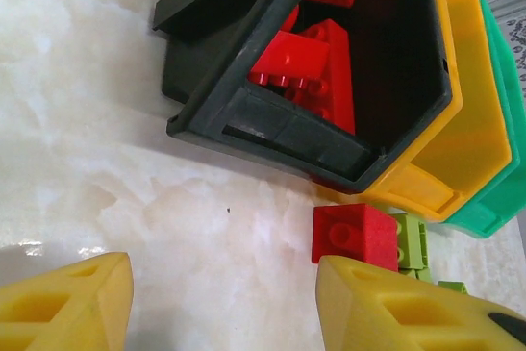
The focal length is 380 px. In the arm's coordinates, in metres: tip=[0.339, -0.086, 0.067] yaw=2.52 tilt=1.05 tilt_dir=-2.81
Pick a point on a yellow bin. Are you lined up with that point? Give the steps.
Yellow bin: pixel (462, 151)
Going straight down, the gripper lands at: (114, 269)
Error right in the image ≈ 0.233 m
Error up in the image ≈ 0.080 m
Image right, in the arm's axes = (cos(yaw), sin(yaw)) = (cos(2.52), sin(2.52)) = (-0.813, 0.582)
Image up, in the arm's axes = (-sin(yaw), cos(yaw)) = (-0.582, -0.813)
Move = error right × image right + error up × image up = 0.233 × (-0.813, 0.582) + 0.080 × (-0.582, -0.813) = (-0.236, 0.071) m
Target = tip + move = (0.339, -0.086) + (-0.236, 0.071) = (0.103, -0.015) m
Length of the move = √((-0.236)² + 0.071²) = 0.246 m
Lined up (within 0.02 m)? 0.246 ≥ 0.02, so no
